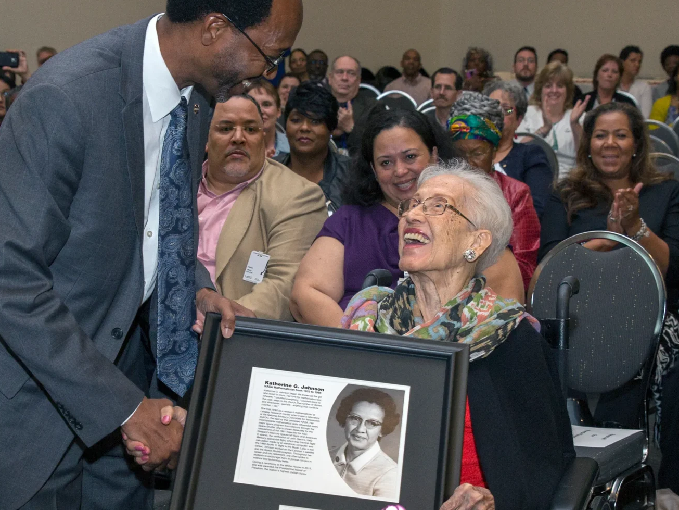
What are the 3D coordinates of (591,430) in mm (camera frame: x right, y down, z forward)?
(712, 496, 2807)

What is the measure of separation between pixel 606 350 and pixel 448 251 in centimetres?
101

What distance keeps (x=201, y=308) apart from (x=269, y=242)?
1477 mm

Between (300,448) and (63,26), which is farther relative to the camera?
(63,26)

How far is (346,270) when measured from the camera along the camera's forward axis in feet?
10.5

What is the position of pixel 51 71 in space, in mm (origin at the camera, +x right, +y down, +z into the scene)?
(-473, -300, 1663)

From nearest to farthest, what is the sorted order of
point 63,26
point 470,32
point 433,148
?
point 433,148 < point 63,26 < point 470,32

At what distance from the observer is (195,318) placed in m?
1.95

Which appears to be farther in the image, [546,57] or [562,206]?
[546,57]

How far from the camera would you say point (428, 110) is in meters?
7.81

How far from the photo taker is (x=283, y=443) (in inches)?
69.7

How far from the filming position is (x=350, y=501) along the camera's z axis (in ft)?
5.67

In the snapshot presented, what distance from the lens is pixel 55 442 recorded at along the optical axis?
5.66ft

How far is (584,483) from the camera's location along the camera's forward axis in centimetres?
204

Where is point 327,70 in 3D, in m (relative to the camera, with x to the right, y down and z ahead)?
(-0.14, -2.09, 11.43)

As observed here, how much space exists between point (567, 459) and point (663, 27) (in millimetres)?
11057

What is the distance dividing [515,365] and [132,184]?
91 centimetres

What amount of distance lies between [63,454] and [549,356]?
3.48 ft

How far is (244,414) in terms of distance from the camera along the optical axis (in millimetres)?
1784

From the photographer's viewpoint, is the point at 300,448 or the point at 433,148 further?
the point at 433,148

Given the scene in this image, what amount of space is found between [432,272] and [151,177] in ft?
2.45

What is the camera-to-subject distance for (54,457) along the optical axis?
68.0 inches

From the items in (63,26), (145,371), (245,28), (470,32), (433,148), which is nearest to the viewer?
(245,28)
